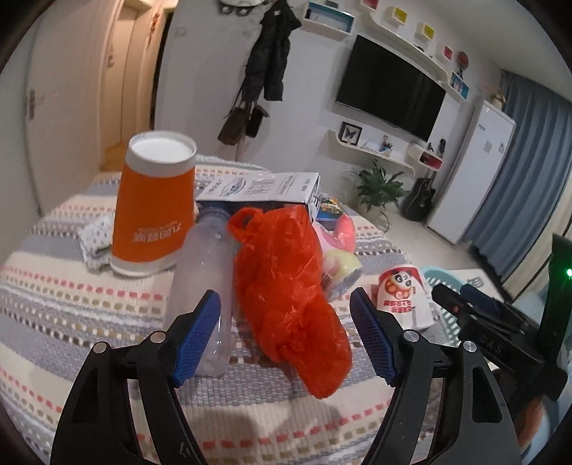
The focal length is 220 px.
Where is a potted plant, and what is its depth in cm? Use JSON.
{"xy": [378, 191], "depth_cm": 167.0}
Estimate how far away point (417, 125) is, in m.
1.61
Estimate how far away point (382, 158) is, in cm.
183.5
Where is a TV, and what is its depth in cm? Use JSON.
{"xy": [380, 84], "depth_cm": 134.6}
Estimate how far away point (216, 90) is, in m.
1.28
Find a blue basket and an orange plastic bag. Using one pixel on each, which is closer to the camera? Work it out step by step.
Blue basket: pixel (433, 275), depth ≈ 45.9 cm
Orange plastic bag: pixel (295, 327), depth ≈ 13.8 cm
Compare the depths: 13.8 < 45.9
Answer: orange plastic bag
